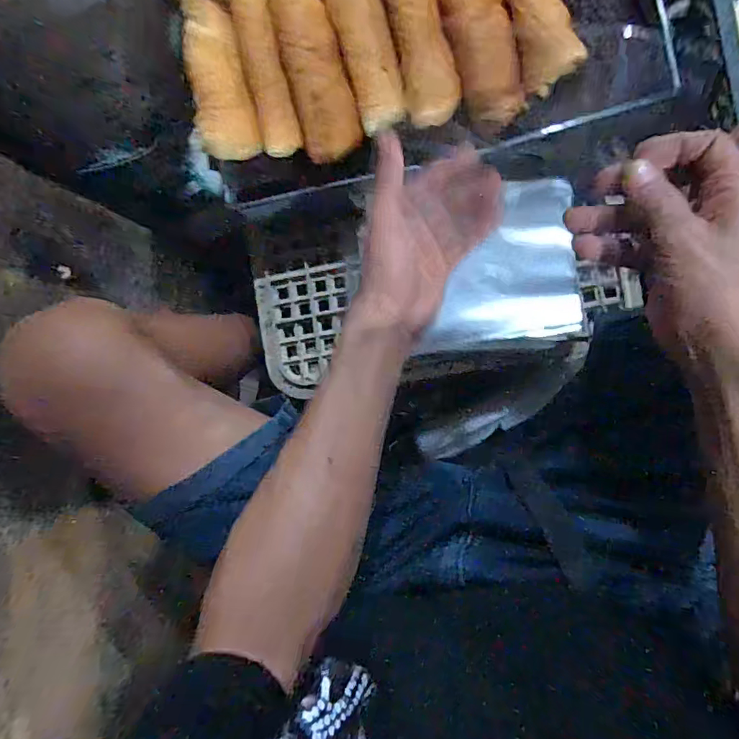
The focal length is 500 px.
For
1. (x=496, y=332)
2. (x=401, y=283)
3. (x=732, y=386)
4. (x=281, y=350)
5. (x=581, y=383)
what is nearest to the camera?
(x=732, y=386)

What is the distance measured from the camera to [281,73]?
0.467m

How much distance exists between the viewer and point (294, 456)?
0.320 m

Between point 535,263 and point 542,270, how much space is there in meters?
0.011

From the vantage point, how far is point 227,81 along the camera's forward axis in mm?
475

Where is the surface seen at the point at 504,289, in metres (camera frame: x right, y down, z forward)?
(0.142, -0.083, 0.495)

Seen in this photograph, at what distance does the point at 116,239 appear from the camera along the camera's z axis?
1.755ft

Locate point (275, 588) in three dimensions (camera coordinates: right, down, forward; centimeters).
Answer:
(-5.2, 12.6, 29.8)

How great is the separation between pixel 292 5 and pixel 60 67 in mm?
214

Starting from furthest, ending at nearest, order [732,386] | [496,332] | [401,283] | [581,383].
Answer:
[496,332] > [581,383] > [401,283] > [732,386]

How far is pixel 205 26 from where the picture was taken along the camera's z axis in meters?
0.462

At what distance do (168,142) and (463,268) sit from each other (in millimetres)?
355

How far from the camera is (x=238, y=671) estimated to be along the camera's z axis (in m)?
0.278

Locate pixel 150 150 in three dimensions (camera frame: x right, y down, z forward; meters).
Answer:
(-0.229, -0.237, 0.559)

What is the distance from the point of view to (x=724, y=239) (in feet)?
0.757

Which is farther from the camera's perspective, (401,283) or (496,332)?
(496,332)

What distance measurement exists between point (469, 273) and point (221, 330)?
33.6cm

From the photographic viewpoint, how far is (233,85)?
1.563 ft

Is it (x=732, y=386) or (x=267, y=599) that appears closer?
(x=732, y=386)

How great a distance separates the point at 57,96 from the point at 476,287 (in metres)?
0.422

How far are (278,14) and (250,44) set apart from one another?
0.124ft

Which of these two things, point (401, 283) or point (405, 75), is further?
point (405, 75)

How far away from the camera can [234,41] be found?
1.547ft
